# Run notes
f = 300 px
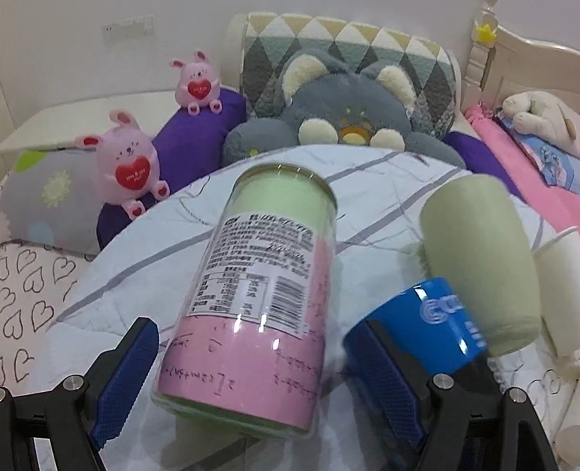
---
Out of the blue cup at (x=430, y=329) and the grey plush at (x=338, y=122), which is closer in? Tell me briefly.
The blue cup is closest.
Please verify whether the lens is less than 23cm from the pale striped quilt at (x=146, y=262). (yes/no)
Yes
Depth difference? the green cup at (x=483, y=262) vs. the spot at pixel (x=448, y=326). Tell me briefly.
My estimate is 3.4cm.
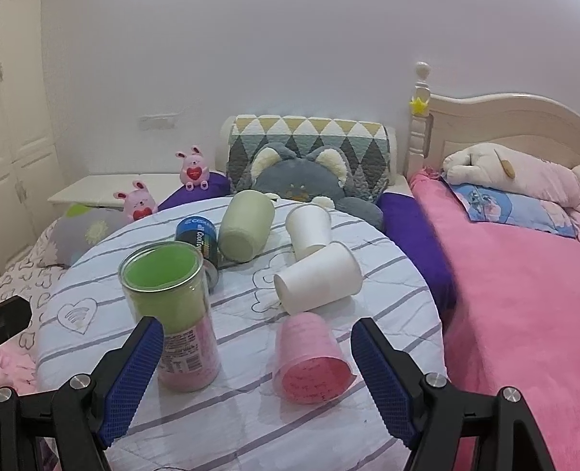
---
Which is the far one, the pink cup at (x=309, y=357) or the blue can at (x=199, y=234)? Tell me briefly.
Looks like the blue can.
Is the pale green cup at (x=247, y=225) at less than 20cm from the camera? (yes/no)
No
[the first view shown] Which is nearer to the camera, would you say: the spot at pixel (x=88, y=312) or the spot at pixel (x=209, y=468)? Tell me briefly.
That's the spot at pixel (x=209, y=468).
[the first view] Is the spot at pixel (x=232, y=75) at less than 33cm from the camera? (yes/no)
No
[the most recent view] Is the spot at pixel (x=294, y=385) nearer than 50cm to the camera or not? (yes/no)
Yes
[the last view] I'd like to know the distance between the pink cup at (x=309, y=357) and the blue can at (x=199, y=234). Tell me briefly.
Straight line: 23.7cm.
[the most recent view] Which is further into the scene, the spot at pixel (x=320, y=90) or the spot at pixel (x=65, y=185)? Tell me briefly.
I think the spot at pixel (x=65, y=185).
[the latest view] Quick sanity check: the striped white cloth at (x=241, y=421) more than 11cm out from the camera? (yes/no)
Yes
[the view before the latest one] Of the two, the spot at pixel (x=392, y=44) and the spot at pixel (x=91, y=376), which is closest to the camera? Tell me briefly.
The spot at pixel (x=91, y=376), by the look of it.
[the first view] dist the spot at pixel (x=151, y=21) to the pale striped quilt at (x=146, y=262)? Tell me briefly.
Straight line: 110.2cm.
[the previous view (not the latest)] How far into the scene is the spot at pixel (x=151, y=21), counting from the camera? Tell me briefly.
About 80.2cm from the camera.
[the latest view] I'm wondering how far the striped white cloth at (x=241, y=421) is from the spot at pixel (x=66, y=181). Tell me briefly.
The distance is about 222.3cm.
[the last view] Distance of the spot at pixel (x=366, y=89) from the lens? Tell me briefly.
Maybe 114.1cm.
